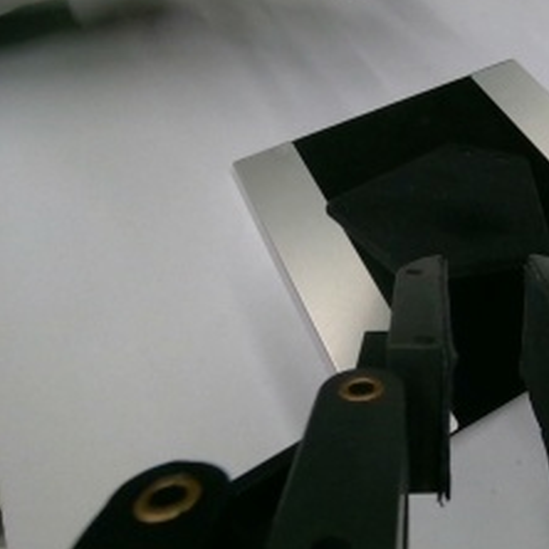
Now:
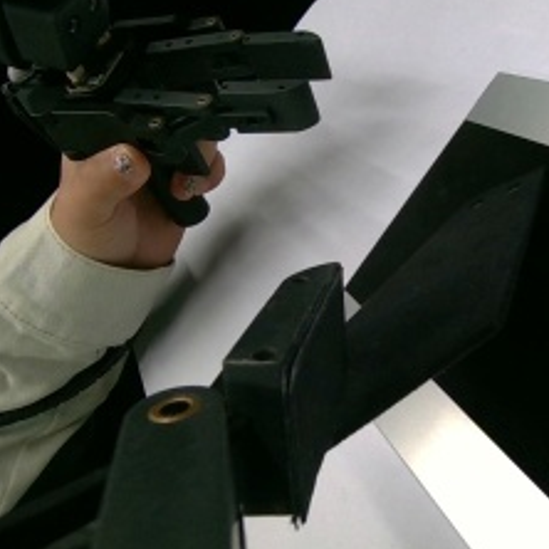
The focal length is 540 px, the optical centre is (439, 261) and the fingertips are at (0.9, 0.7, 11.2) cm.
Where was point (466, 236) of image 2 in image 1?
[471, 175]
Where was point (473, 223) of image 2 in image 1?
[471, 168]
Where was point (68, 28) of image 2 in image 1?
out of view
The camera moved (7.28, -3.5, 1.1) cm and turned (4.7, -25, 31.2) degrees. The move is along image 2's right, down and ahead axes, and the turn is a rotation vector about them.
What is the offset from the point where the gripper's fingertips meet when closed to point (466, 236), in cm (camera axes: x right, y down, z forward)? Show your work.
Match in image 1: (471, 175)
Lens distortion: small
Corrected for the turn = (471, 175) rotated by (-4.7, 25, -31.2) degrees = (670, 140)
Disparity in x = 670 − 466 = 204 px
Pixels from centre = 670 − 439 = 231 px
Depth = (focal length × move right − pixels from centre × move ahead) / disparity = (540 × 7.28 − 231 × 1.1) / 204 = (3931.2 − 254.1) / 204 = 3677.1 / 204 = 18.0 cm
Right of the camera = (x − centre x) × depth / focal length = (466 − 439) × 18.0 / 540 = 0.9 cm
Down from the camera = (y − centre y) × depth / focal length = (236 − 261) × 18.0 / 540 = -0.8 cm
From the fingertips = (right, down, depth) − fingertips = (0.9, -0.8, 18.0) − (0.9, 0.7, 11.2) = (0.0, -1.5, 6.8) cm
Would closing now pinch that exact spot? no
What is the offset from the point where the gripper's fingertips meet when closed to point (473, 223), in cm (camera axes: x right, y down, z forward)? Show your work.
Match in image 1: (471, 168)
Lens distortion: small
Corrected for the turn = (471, 168) rotated by (-4.7, 25, -31.2) degrees = (666, 133)
Disparity in x = 666 − 473 = 193 px
Pixels from centre = 666 − 439 = 227 px
Depth = (focal length × move right − pixels from centre × move ahead) / disparity = (540 × 7.28 − 227 × 1.1) / 193 = (3931.2 − 249.7) / 193 = 3681.5 / 193 = 19.1 cm
Right of the camera = (x − centre x) × depth / focal length = (473 − 439) × 19.1 / 540 = 1.2 cm
Down from the camera = (y − centre y) × depth / focal length = (223 − 261) × 19.1 / 540 = -1.3 cm
From the fingertips = (right, down, depth) − fingertips = (1.2, -1.3, 19.1) − (0.9, 0.7, 11.2) = (0.3, -2.0, 7.9) cm
Would closing now pinch that exact spot? no
